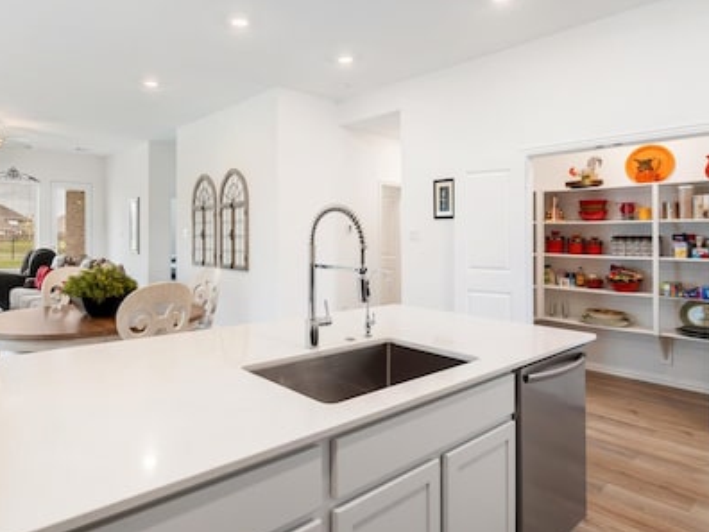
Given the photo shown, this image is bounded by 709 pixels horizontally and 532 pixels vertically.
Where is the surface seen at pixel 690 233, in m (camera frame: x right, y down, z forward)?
(2.87, -0.32, 4.56)

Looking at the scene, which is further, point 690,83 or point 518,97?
point 518,97

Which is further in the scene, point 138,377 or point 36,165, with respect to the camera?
point 36,165

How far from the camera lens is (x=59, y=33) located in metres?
3.34

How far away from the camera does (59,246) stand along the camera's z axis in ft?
29.1

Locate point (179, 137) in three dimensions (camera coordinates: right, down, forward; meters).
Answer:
(-2.62, -1.93, 6.73)

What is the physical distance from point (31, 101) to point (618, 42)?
5995 millimetres

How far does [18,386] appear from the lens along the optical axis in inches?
49.1

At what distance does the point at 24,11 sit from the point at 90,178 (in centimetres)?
691

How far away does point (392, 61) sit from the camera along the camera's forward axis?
4.38 metres

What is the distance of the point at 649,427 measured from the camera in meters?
3.59

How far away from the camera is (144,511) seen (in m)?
0.82

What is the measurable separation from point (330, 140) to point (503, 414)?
4379 millimetres

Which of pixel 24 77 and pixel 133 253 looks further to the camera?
pixel 133 253

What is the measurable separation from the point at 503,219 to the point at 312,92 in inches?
98.3

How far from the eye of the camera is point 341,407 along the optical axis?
123cm

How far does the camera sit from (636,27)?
3.56 metres

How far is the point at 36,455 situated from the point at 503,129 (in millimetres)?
4193

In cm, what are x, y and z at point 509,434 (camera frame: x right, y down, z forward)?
(51, 56, 177)

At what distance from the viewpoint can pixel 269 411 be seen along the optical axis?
117cm

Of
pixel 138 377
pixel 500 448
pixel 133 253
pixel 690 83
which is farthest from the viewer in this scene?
pixel 133 253

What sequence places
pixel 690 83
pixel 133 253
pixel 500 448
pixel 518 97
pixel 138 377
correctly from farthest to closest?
pixel 133 253 > pixel 518 97 > pixel 690 83 > pixel 500 448 > pixel 138 377

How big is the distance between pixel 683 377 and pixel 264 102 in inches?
185
